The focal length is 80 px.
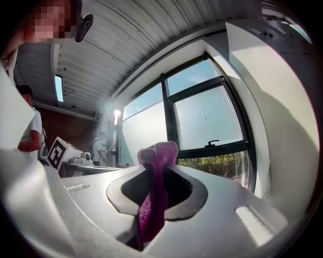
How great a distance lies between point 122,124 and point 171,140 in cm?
183.4

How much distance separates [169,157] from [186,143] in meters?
1.034

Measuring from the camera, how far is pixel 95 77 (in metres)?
1.608

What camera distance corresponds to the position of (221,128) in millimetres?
834

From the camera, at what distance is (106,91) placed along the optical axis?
218.5cm

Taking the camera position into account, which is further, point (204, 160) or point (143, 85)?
point (143, 85)

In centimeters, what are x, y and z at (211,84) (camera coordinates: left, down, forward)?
(-77.6, -66.0, 95.0)

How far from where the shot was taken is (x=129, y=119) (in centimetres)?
211.1

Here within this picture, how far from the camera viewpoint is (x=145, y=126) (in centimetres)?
164.4

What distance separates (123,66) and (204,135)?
239.5 centimetres

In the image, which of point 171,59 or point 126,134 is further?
point 126,134

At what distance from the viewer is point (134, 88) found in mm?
1975

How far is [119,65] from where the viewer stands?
1.509 metres

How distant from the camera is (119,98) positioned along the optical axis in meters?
2.239

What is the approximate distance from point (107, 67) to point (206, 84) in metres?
2.376

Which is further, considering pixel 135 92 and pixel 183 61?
pixel 135 92

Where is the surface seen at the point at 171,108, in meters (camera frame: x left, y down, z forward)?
(-0.186, -0.332, 1.268)

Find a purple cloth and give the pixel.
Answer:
[154,201]
